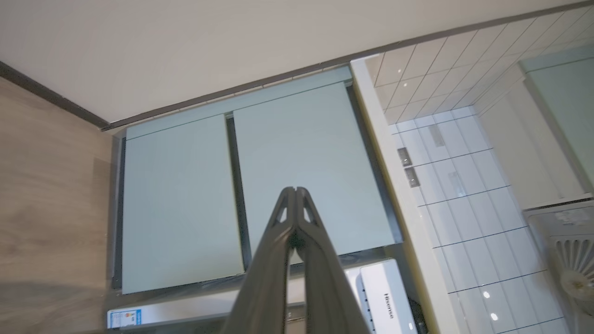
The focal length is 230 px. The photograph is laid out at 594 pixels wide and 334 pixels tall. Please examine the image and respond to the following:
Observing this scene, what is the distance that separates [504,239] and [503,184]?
25.0 centimetres

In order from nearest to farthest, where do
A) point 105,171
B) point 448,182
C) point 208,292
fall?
point 208,292, point 105,171, point 448,182

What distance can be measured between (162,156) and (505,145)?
1.409 meters

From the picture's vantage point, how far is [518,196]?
1006mm

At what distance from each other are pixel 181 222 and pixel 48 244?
35.7 cm

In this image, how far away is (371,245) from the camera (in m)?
0.533

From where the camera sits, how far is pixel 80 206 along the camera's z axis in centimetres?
70.9

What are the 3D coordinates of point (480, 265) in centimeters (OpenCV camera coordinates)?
(80.0, 44.7, 97.3)

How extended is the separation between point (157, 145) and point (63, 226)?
34.9 cm

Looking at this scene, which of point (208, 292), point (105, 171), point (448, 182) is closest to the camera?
point (208, 292)

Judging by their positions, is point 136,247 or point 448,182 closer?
point 136,247

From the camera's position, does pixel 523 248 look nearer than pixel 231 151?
No

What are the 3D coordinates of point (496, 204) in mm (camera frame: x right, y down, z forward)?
(919, 190, 1027)

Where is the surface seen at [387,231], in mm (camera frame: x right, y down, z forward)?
(213, 163, 539)

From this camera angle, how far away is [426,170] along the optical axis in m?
1.120

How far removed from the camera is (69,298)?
585 millimetres

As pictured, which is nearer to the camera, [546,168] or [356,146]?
[356,146]

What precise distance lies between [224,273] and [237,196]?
7.87 inches

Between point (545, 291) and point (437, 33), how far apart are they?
3.812ft

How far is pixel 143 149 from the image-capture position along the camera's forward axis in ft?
2.449

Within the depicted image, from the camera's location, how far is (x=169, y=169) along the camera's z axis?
70.6 centimetres

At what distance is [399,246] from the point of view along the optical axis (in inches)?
21.13

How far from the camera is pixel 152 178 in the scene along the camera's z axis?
0.704 m
